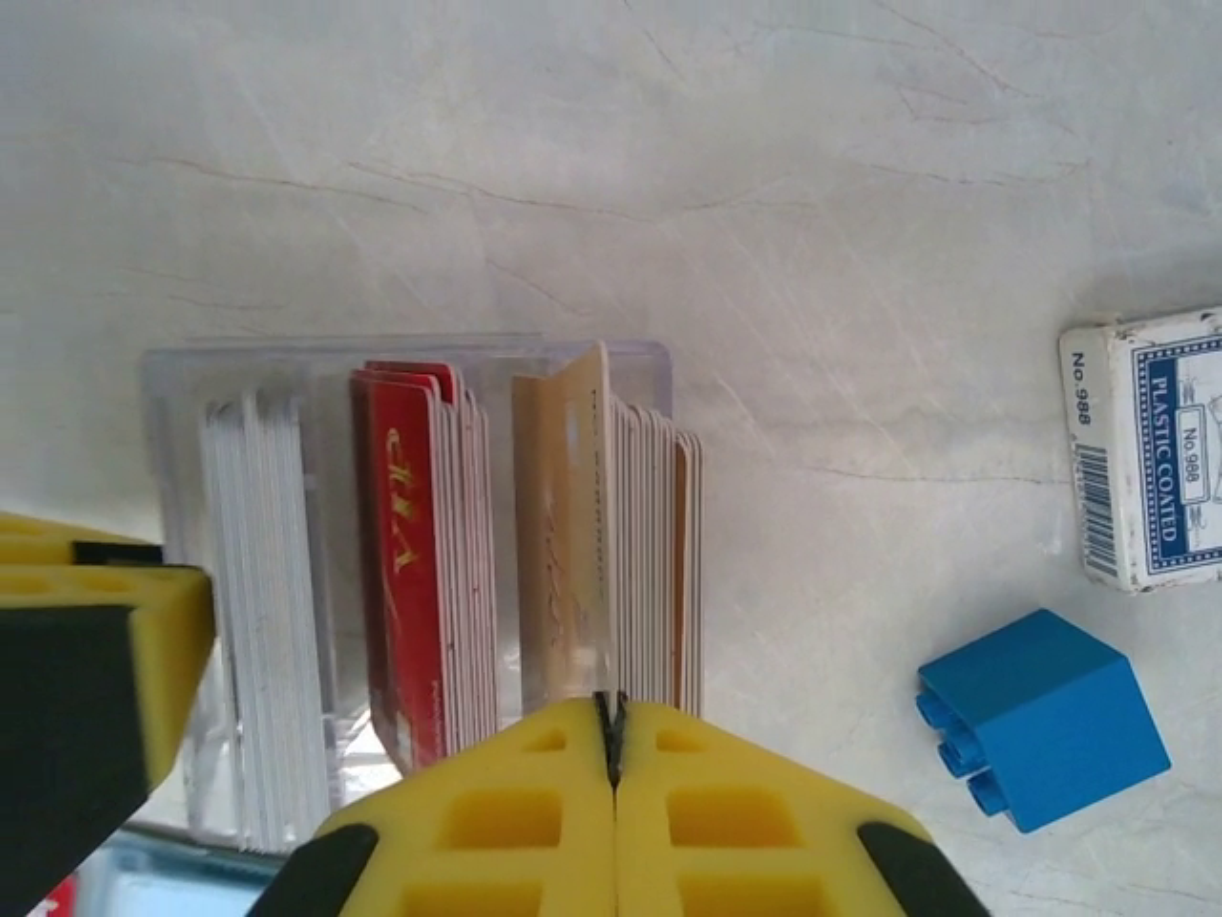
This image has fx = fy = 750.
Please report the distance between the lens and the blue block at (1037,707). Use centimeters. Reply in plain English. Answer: The estimated depth of the blue block at (1037,707) from the camera is 17.3 cm.
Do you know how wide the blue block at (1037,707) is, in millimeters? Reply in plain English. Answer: The real-world width of the blue block at (1037,707) is close to 50 mm.
